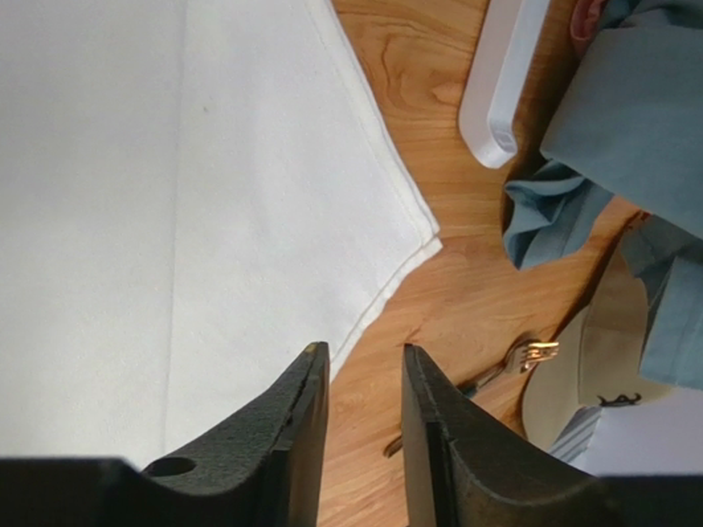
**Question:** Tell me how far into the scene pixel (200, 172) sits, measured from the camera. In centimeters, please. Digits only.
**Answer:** 22

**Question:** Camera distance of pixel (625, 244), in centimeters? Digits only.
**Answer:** 40

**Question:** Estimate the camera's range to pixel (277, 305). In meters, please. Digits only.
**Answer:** 0.28

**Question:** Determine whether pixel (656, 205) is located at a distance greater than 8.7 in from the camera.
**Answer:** yes

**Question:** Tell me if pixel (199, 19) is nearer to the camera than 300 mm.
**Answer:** yes

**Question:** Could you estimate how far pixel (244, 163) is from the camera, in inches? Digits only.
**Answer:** 9

